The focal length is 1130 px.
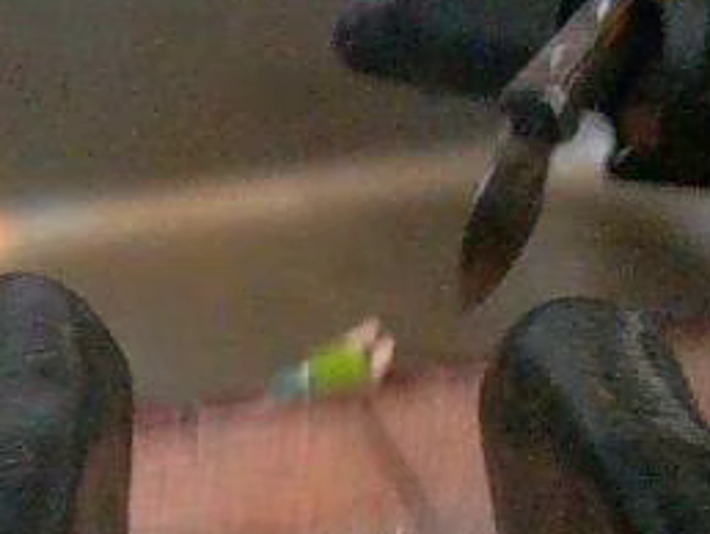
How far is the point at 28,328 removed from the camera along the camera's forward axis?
0.10 metres

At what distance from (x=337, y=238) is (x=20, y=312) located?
1.336 ft

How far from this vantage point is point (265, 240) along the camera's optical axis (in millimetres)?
500

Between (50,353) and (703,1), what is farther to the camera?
(703,1)

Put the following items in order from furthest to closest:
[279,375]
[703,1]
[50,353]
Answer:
[279,375], [703,1], [50,353]

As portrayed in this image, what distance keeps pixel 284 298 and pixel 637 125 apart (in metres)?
0.26

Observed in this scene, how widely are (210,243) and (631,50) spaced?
295 millimetres

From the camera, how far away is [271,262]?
0.49 m

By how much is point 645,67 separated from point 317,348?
243 millimetres

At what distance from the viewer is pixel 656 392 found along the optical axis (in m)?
0.09

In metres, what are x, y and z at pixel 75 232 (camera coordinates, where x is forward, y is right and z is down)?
(0.466, -0.119, -0.014)

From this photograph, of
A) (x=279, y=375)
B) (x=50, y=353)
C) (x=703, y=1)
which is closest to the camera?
(x=50, y=353)

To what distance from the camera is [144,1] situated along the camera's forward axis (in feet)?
1.47

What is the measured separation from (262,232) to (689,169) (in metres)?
0.29

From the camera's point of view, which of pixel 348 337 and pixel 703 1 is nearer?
pixel 703 1

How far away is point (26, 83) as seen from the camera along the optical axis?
43.5cm

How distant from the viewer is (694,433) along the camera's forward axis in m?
0.08

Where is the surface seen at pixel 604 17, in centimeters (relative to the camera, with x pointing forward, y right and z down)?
(21.7, 4.6, -4.6)

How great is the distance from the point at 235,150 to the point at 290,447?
1.134 feet

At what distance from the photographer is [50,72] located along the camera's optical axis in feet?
1.45

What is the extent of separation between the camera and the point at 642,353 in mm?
97

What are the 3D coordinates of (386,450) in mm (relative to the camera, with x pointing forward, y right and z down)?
(163, 4, 27)
